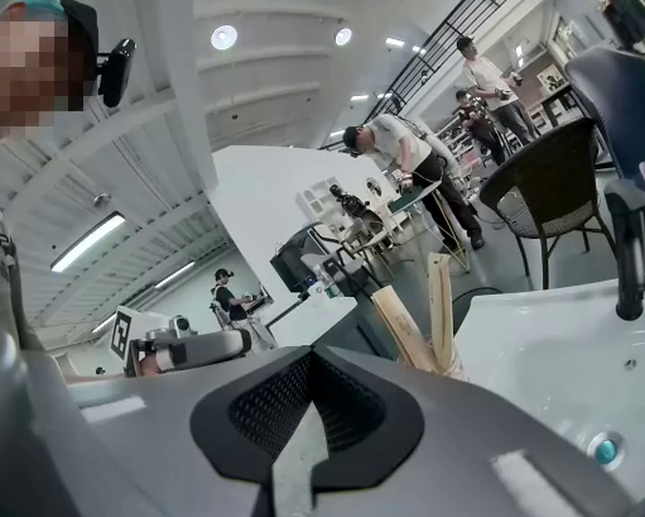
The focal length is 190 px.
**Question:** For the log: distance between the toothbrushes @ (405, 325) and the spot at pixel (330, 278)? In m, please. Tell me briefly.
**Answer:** Estimated: 0.60 m.

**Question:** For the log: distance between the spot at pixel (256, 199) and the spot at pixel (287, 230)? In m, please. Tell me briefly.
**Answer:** Estimated: 0.70 m.

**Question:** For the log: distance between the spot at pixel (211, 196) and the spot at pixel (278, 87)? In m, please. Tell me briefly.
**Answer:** Estimated: 4.17 m.

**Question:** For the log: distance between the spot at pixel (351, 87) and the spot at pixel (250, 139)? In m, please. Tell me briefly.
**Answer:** Estimated: 3.48 m.

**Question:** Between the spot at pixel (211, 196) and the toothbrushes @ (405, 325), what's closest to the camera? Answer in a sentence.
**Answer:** It's the toothbrushes @ (405, 325).

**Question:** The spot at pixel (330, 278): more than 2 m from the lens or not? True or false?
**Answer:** false

